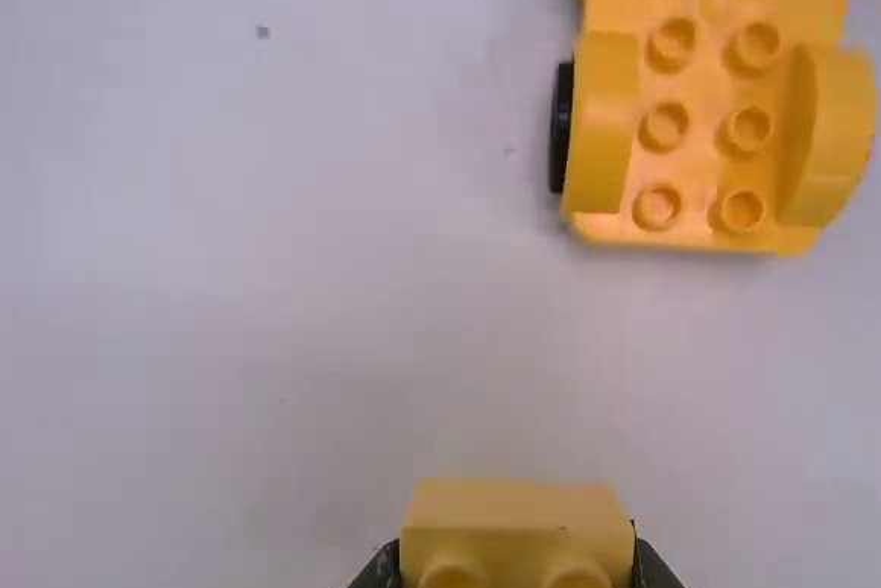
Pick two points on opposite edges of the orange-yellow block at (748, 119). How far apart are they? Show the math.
Physical size ≈ 5.6 cm
Opposite edges: (572, 111), (874, 125)
Size in the image = √((874 − 572)² + (125 − 111)²) = 302 px
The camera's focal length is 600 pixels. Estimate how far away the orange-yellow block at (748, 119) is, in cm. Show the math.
Distance = focal length × physical size ÷ size in the image = 600 × 5.6 ÷ 302 = 11.1 cm
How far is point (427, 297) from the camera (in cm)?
14.6
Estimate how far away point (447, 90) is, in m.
0.141
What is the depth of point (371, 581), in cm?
7.7
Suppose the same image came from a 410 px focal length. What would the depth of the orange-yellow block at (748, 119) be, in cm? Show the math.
Distance = focal length × physical size ÷ size in the image = 410 × 5.6 ÷ 302 = 7.6 cm
